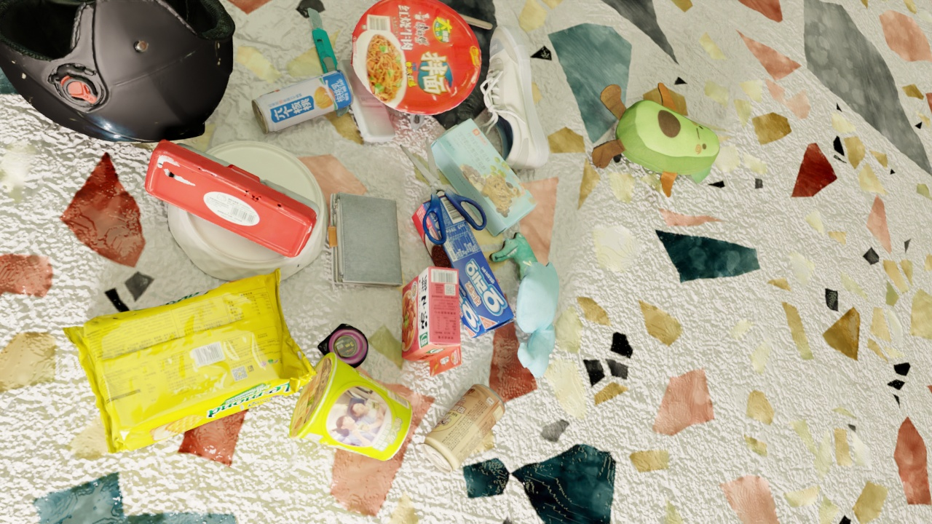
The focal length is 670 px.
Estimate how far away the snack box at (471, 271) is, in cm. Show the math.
Edge pixels: (436, 193), (500, 326)
True span ~ 21.4 cm
Apparent span = sqrt((500 - 436)**2 + (326 - 193)**2) = 148 px
Depth = focal length * true span / apparent span = 670 * 21.4 / 148 = 96.9 cm
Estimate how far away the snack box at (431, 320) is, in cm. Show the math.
Edge pixels: (432, 266), (431, 375)
True span ~ 14.5 cm
Apparent span = sqrt((432 - 431)**2 + (375 - 266)**2) = 109 px
Depth = focal length * true span / apparent span = 670 * 14.5 / 109 = 89.1 cm
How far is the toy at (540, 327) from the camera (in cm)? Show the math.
Edge pixels: (542, 264), (533, 376)
True span ~ 16.3 cm
Apparent span = sqrt((542 - 533)**2 + (376 - 264)**2) = 112 px
Depth = focal length * true span / apparent span = 670 * 16.3 / 112 = 97.5 cm
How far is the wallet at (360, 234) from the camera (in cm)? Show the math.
Edge pixels: (364, 196), (364, 284)
True span ~ 12.4 cm
Apparent span = 284 - 196 = 88 px
Depth = focal length * true span / apparent span = 670 * 12.4 / 88 = 94.4 cm
